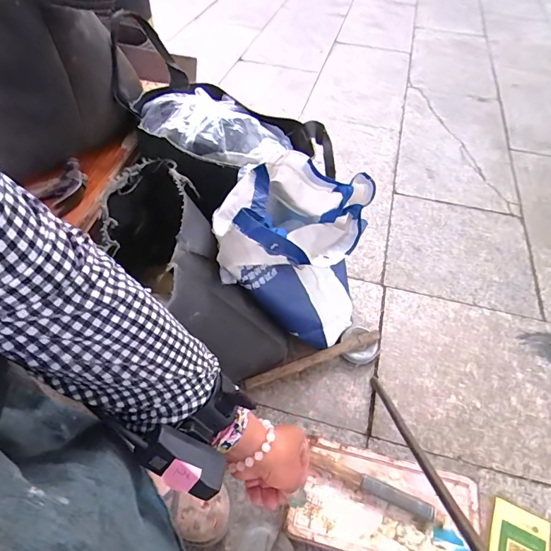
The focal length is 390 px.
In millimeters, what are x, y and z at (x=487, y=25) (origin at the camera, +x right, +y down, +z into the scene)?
(674, -798, 1257)

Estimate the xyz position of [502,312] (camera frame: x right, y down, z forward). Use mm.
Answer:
(396, 65, 688)

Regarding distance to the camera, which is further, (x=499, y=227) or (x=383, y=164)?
(x=383, y=164)

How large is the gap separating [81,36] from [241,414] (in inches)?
20.70

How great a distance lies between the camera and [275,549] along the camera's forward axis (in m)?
0.46

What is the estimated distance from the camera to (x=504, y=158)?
0.94 meters

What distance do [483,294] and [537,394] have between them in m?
0.19

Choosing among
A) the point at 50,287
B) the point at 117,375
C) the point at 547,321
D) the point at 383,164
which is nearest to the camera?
the point at 50,287

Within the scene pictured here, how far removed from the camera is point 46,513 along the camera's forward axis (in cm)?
18.2

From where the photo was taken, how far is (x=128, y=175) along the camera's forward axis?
56.5 centimetres

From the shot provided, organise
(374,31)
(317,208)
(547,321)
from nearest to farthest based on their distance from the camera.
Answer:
(317,208)
(547,321)
(374,31)

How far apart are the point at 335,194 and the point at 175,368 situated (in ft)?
1.15

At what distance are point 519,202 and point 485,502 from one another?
2.110 feet

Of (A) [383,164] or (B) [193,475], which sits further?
(A) [383,164]

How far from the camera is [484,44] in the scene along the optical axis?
4.323 feet

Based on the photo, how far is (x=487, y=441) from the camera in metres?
0.56

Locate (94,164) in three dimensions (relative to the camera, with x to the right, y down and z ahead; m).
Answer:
(-0.302, -0.185, 0.659)

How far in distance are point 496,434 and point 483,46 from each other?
4.317 feet

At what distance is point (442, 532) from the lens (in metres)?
0.45

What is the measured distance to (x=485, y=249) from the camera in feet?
2.56

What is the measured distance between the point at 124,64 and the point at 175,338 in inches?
23.21

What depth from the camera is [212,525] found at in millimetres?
465

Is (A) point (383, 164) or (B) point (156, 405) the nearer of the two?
(B) point (156, 405)
